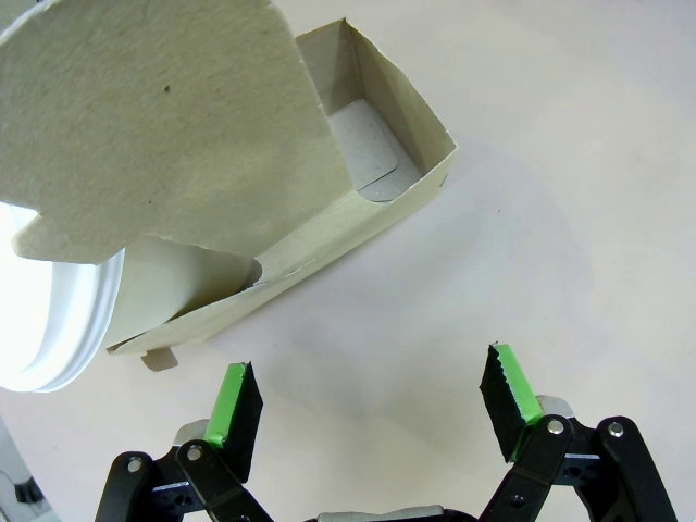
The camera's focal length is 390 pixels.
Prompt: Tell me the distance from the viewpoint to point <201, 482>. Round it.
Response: 8 cm

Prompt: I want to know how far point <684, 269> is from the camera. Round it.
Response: 21 cm

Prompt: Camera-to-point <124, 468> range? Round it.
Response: 8 cm

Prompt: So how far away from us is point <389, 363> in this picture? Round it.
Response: 23 cm

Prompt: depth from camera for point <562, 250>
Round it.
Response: 22 cm

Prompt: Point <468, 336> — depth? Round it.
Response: 23 cm

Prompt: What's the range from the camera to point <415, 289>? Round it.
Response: 24 cm

